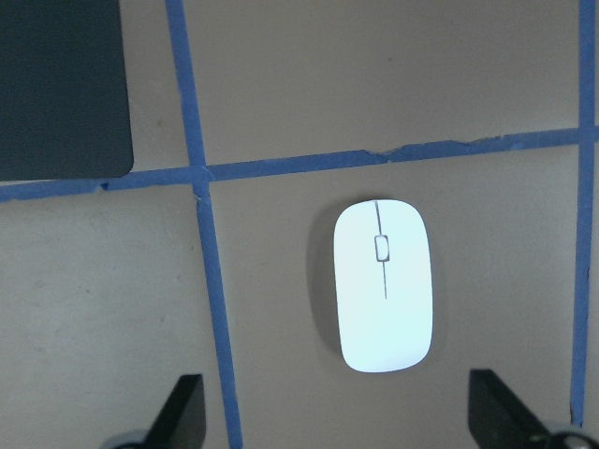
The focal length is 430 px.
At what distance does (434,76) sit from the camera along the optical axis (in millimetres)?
256

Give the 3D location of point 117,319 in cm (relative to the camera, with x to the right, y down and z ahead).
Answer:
(-12.2, 6.4, 28.2)

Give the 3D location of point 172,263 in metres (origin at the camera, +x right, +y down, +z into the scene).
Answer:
(-0.084, 0.027, 0.275)

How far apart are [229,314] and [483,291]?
0.547 ft

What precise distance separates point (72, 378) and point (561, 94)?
36.1 cm

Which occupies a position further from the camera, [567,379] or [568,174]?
[567,379]

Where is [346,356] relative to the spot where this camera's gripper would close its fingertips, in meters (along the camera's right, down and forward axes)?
(0.015, 0.025, 0.112)

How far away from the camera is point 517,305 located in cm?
28.5

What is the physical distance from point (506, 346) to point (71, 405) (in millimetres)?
298

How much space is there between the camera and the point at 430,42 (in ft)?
0.828

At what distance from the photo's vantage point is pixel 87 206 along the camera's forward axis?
10.50 inches

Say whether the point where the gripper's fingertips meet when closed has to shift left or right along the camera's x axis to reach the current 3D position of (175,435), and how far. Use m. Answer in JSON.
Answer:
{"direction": "left", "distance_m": 0.045}

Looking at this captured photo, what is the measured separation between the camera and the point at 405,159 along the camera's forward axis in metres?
0.265

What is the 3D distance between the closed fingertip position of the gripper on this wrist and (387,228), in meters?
0.116

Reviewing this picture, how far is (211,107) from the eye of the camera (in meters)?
0.257

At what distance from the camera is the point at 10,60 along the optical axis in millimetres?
248

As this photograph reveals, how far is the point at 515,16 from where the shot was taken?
25.0 centimetres

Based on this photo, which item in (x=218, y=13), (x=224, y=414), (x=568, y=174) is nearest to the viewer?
(x=218, y=13)

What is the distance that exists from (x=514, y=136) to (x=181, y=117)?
202mm

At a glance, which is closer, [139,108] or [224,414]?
[139,108]

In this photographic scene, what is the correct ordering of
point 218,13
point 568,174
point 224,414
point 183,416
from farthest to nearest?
point 224,414
point 568,174
point 218,13
point 183,416

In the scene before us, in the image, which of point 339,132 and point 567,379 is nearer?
point 339,132

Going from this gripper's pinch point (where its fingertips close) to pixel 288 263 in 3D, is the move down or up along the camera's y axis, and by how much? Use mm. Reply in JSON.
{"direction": "up", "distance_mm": 33}

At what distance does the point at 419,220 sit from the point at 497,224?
2.27 inches

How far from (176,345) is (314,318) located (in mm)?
94

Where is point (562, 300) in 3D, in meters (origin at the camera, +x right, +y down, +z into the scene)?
(0.171, 0.052, 0.285)

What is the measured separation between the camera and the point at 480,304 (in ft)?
0.934
